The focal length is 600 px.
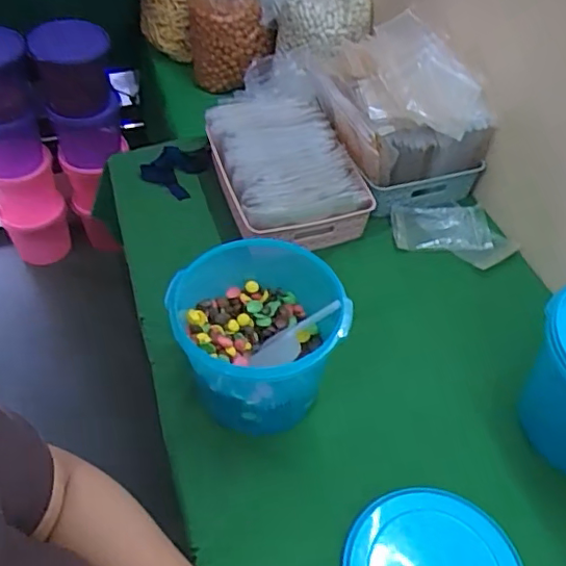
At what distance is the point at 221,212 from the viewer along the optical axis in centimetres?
110.2

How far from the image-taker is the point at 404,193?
1.053m

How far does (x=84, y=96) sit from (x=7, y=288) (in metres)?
0.651

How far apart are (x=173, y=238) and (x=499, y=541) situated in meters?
0.734

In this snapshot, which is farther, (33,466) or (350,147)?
(350,147)

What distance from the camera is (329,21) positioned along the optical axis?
4.250 feet

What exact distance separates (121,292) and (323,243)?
0.948 meters

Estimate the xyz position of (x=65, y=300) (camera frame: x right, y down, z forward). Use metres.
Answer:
(-0.647, 0.051, 1.790)

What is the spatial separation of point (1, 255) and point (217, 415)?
1397 mm

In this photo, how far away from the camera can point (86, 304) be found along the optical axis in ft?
5.802

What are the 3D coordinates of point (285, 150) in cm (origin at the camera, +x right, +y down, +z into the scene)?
(0.5, -23.1, 104.8)

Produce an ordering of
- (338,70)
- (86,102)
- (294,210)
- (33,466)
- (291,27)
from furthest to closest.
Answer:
1. (86,102)
2. (291,27)
3. (338,70)
4. (294,210)
5. (33,466)

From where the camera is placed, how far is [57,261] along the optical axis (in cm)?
189.9

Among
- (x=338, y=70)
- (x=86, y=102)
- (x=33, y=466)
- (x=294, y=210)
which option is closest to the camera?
(x=33, y=466)

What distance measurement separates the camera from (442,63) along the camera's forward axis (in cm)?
101.5

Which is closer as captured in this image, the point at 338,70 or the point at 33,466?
the point at 33,466

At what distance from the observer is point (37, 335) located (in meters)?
1.717

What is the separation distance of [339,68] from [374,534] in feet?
2.540

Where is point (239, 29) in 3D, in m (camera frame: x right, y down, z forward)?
(-0.103, -0.602, 1.432)

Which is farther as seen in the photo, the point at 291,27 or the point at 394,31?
the point at 291,27

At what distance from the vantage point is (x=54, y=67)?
1.544 meters

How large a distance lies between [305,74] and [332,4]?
0.234m

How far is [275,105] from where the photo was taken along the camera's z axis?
3.696ft
